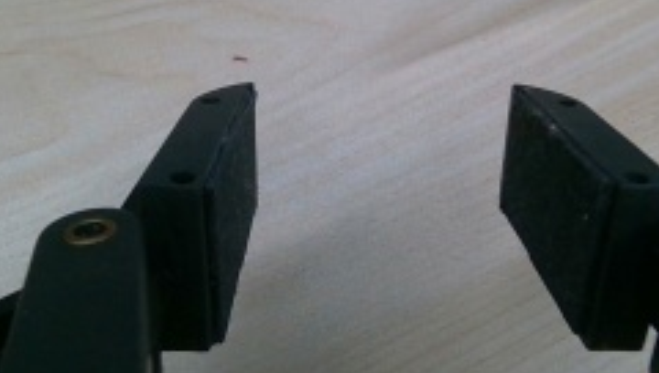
Q1. What is the depth value of pixel 646,278? I need it in cm.
A1. 7.8 centimetres.

Q2. Range to pixel 487,223? I need it in cm.
A2. 13.6 centimetres.

Q3. please estimate depth for pixel 448,17
I need it in cm.
A3. 16.2 centimetres.

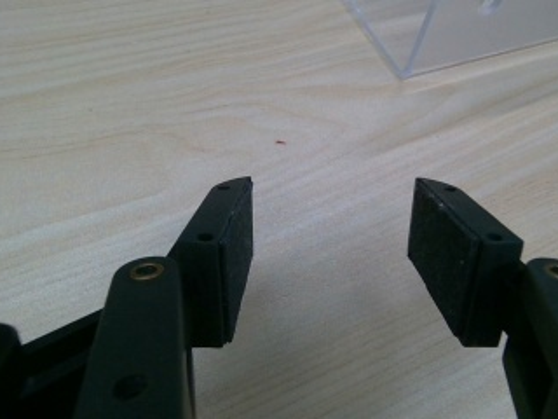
Q4. What is the depth value of pixel 166,28? I need it in cm.
A4. 18.1 centimetres.

Q5. Range to pixel 189,170? I need it in cm.
A5. 14.3 centimetres.

Q6. please estimate depth for pixel 89,329
I need it in cm.
A6. 7.3 centimetres.

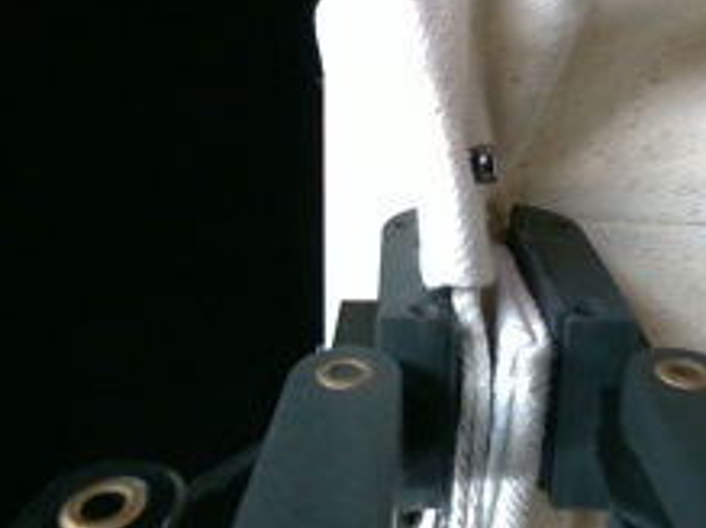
Q7. What is the depth value of pixel 72,165? I need it in cm.
A7. 106.3 centimetres.

Q8. Range to pixel 88,191? I need it in cm.
A8. 107.7 centimetres.

Q9. please estimate depth for pixel 66,349
I need it in cm.
A9. 112.6 centimetres.

